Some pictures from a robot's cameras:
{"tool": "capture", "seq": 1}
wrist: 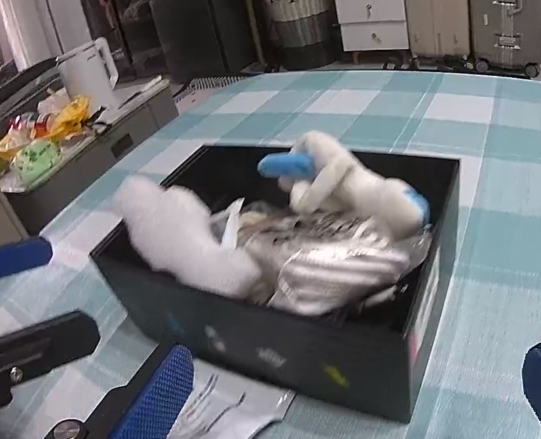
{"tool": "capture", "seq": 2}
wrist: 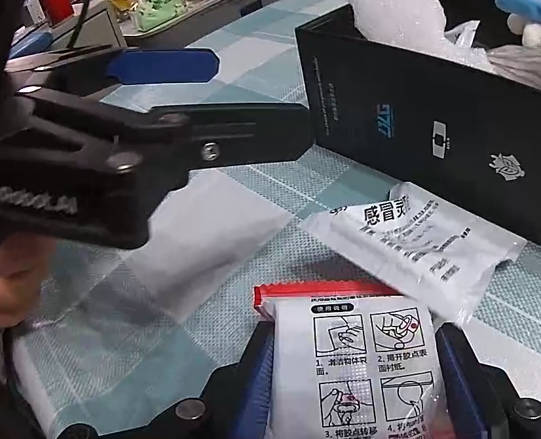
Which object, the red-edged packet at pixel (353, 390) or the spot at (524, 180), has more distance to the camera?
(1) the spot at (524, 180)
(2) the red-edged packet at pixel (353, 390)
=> (1)
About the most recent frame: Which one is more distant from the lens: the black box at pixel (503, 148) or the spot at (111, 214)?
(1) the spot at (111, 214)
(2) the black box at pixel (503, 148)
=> (2)
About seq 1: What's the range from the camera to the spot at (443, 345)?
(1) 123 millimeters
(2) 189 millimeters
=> (2)
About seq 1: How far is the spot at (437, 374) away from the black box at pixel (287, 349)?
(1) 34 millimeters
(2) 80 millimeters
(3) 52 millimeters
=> (2)
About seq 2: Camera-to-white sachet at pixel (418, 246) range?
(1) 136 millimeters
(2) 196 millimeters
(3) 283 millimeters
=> (1)
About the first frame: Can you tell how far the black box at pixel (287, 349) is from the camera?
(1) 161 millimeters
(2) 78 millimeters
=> (1)
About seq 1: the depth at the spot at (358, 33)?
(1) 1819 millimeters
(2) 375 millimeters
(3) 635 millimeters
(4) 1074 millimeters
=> (1)
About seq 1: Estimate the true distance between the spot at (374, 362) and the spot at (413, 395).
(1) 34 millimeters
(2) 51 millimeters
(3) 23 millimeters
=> (1)
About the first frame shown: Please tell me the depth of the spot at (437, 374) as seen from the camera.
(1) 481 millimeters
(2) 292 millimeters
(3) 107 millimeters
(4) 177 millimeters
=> (4)
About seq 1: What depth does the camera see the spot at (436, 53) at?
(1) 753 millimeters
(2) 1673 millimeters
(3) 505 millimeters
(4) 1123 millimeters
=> (2)
